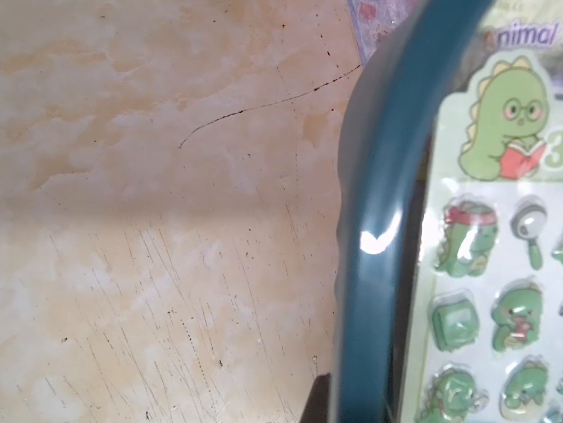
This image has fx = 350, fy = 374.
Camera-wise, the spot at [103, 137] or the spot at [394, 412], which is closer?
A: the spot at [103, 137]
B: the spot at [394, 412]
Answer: B
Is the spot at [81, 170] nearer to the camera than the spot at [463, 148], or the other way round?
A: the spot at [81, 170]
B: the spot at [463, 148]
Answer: B
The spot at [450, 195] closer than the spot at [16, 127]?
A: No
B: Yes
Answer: B
